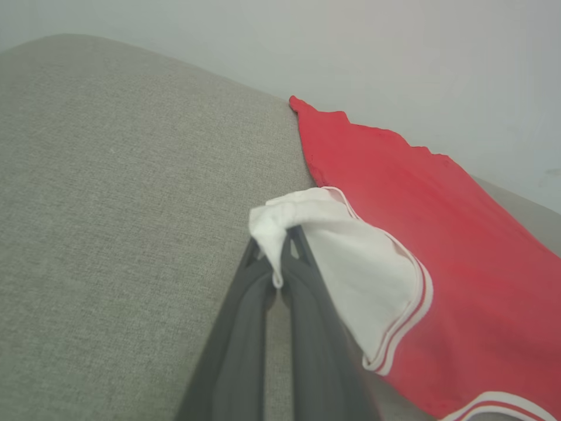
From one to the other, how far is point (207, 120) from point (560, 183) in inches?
37.54

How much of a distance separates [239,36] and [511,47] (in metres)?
0.547

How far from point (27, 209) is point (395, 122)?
2.216 feet

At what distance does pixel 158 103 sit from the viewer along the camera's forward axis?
1.064ft

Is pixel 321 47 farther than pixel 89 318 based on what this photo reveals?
Yes

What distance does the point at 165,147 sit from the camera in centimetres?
27.7

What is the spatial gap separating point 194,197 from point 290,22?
0.461 meters

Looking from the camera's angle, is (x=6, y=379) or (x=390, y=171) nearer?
(x=6, y=379)

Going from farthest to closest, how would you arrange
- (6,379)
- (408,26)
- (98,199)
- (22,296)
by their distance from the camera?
(408,26) > (98,199) > (22,296) > (6,379)

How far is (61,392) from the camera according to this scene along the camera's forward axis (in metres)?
0.151

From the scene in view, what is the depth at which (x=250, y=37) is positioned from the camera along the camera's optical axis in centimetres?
55.3

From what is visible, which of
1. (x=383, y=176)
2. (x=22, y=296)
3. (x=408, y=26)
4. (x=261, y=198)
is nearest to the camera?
(x=22, y=296)

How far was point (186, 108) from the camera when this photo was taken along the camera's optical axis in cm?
33.4

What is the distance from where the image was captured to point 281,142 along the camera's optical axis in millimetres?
348

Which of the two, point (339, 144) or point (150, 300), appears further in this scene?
point (339, 144)

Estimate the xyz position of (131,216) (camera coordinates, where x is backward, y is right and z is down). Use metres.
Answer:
(-0.219, -0.112, 0.004)

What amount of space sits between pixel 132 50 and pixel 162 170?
27.1cm

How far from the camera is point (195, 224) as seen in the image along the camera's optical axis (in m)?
0.231

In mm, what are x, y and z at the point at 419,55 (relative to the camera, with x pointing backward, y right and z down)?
(-552, 283, -315)

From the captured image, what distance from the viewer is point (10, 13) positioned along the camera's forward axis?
0.554 m

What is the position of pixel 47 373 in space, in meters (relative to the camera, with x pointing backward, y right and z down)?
(-0.153, -0.126, 0.088)

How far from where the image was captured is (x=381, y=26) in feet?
1.712
